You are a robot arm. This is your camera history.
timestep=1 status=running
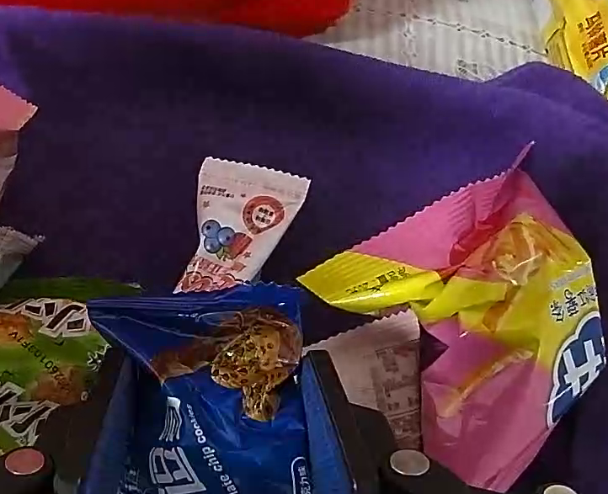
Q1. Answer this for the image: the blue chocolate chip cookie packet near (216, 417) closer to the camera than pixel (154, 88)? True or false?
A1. True

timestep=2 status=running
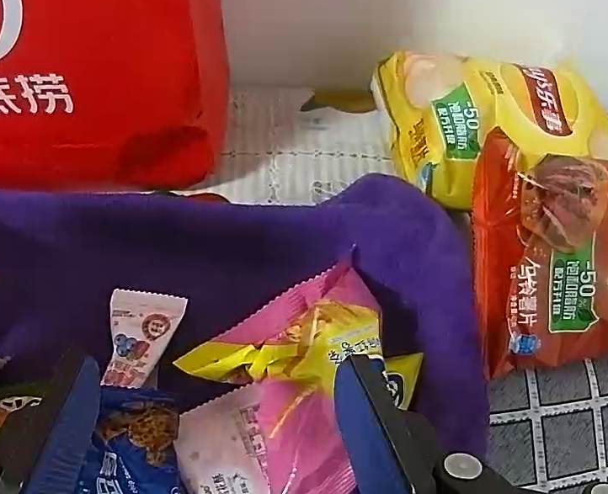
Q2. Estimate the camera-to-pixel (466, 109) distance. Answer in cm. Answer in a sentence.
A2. The camera sees pixel (466, 109) at a depth of 28.2 cm.

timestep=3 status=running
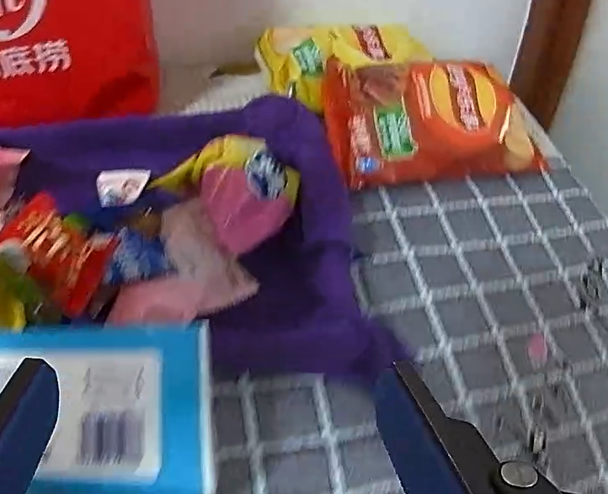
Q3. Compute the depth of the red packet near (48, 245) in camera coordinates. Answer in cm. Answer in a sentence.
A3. From where the picture was taken, the red packet near (48, 245) is about 27.4 cm away.

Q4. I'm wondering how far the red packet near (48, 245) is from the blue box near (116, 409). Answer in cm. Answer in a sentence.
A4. Measured point to point, the blue box near (116, 409) and the red packet near (48, 245) are 11.2 cm apart.

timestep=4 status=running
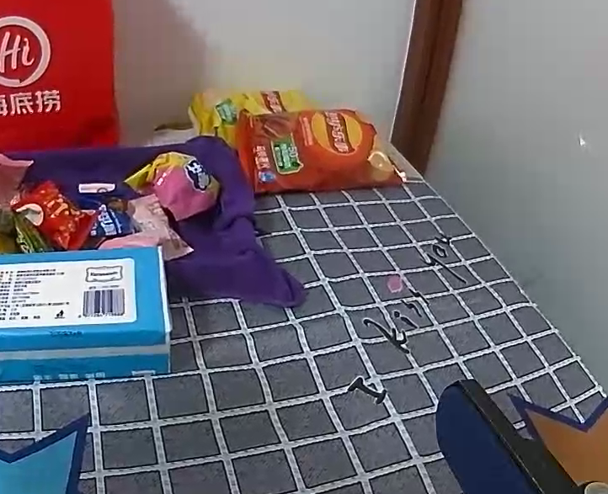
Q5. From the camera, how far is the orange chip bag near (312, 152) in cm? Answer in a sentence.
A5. The estimated depth of the orange chip bag near (312, 152) from the camera is 59.1 cm.

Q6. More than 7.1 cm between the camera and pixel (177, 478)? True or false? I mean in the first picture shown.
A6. True

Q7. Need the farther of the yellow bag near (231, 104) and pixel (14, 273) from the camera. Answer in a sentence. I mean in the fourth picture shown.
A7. Seen from the camera, of the yellow bag near (231, 104) and pixel (14, 273) the further one is the yellow bag near (231, 104).

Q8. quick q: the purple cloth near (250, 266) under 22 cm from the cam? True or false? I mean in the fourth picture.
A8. False

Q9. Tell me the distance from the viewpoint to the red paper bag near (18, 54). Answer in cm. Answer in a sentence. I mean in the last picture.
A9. The red paper bag near (18, 54) is at a depth of 47.0 cm.

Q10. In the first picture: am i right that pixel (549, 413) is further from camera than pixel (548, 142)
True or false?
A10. False

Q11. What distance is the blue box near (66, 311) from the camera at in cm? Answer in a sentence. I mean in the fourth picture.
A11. Measured from the camera, the blue box near (66, 311) is 33.5 cm away.

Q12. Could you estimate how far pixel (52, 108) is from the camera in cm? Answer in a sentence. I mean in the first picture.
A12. Pixel (52, 108) is at a depth of 18.9 cm.

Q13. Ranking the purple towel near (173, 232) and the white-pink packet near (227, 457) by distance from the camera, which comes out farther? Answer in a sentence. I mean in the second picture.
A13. Of the pair the purple towel near (173, 232) and the white-pink packet near (227, 457), the one farther out is the purple towel.

